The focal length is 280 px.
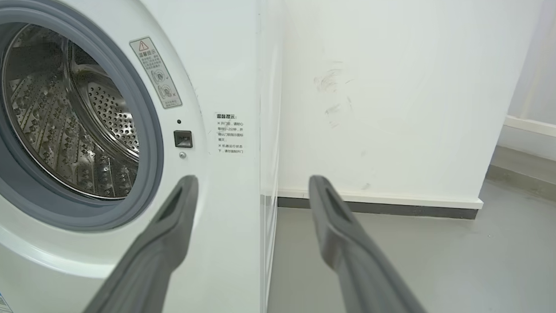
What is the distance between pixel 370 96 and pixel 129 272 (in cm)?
91.9

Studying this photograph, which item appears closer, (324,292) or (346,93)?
(324,292)

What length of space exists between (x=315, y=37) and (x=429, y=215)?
720mm

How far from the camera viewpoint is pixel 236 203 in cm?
35.8

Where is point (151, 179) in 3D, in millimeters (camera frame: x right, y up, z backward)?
(-174, -30, -372)

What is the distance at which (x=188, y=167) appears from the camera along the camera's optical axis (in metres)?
0.36

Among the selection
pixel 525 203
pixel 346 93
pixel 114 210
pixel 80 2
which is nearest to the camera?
pixel 80 2

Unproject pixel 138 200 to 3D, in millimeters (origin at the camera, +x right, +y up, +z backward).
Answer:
(-200, -62, -387)

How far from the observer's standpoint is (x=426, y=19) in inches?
32.03

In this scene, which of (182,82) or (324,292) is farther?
(324,292)

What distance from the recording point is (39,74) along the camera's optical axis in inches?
24.32

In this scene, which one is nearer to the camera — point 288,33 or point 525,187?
point 288,33

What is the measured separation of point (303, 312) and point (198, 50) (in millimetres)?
629

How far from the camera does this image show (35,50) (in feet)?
1.90

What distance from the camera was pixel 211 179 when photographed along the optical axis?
0.35 metres

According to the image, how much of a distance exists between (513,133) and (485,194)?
1.482 feet

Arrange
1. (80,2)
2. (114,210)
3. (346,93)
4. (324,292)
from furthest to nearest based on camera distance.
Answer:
(346,93) → (324,292) → (114,210) → (80,2)

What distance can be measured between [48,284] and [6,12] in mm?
449

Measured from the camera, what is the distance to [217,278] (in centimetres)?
41.7

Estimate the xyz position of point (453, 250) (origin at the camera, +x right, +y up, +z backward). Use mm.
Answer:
(530, -284, -889)

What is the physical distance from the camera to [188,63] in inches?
11.45

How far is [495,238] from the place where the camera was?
94.4 centimetres

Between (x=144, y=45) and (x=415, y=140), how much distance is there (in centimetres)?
86.6
